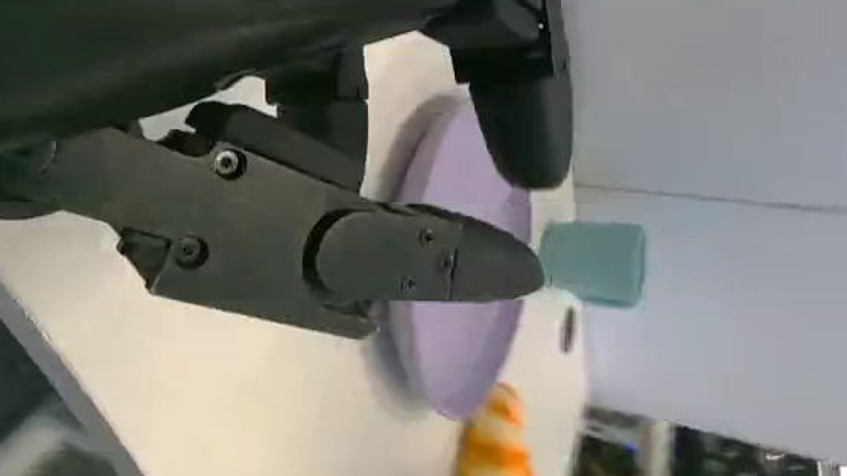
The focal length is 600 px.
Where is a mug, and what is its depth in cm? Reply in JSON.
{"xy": [596, 260], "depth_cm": 60.5}
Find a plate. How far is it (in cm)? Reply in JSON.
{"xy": [453, 344], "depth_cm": 41.2}
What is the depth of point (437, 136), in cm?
33.1
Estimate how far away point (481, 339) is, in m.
0.44
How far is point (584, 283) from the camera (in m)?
0.61
